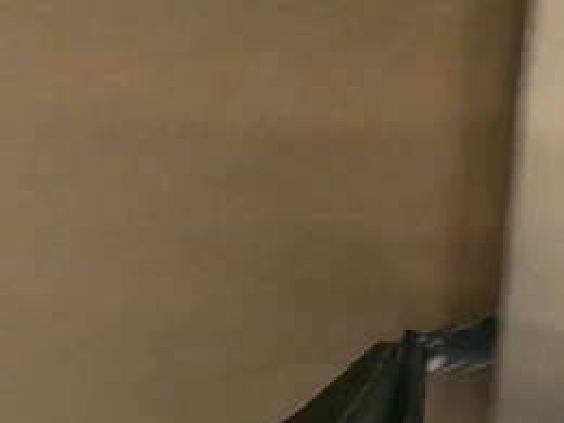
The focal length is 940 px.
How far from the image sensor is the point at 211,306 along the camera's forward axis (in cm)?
16.1

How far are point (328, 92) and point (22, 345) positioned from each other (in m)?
0.073

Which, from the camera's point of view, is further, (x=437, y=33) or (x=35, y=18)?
(x=35, y=18)

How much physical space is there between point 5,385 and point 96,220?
0.039m

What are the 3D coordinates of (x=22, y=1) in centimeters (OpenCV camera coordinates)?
(-3.7, -3.1, 15.5)

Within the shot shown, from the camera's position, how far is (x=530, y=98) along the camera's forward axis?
0.399 feet

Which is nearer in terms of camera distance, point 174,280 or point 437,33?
point 437,33

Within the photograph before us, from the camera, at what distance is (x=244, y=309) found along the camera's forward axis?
0.159 metres

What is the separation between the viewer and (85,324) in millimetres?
170

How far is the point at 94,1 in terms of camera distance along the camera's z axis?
0.494ft

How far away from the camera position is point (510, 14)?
12.8 cm

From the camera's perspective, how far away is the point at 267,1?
141 mm

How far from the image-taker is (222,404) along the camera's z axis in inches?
6.56

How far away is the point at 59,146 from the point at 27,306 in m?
0.030

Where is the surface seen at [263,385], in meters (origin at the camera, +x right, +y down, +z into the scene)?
(-0.002, 0.029, 0.163)

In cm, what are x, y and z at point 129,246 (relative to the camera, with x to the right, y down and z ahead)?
(-2.3, 0.6, 16.3)

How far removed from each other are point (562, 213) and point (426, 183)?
0.023m

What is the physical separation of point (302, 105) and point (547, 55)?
0.040 metres

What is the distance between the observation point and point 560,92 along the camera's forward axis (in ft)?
0.393

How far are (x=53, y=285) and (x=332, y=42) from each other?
2.56 inches
